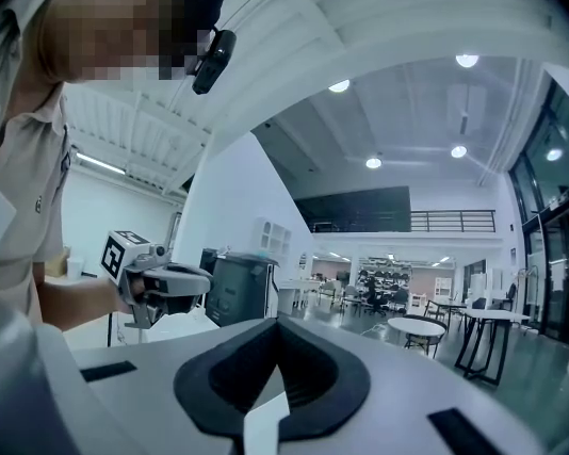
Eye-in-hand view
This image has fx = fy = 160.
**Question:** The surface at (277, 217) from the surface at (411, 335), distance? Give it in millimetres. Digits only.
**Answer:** 3248

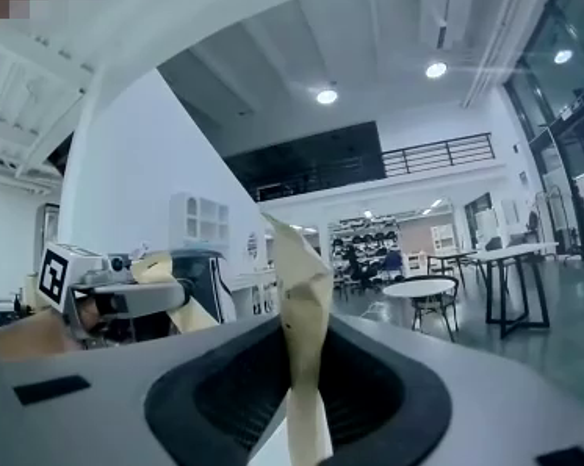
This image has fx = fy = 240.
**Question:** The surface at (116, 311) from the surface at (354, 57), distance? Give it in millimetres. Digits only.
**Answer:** 7157

